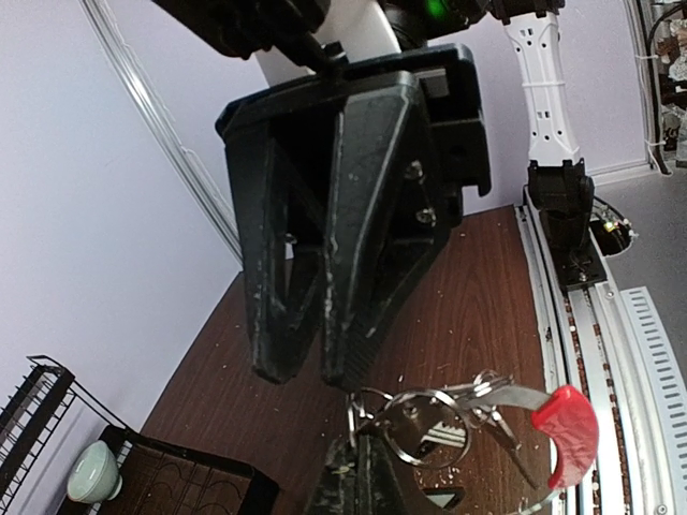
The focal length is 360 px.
Give the sideways, vertical and forward/back distances from the fingertips to the red clip. Roughly is fine.
right by 6 centimetres, up by 1 centimetre and back by 0 centimetres
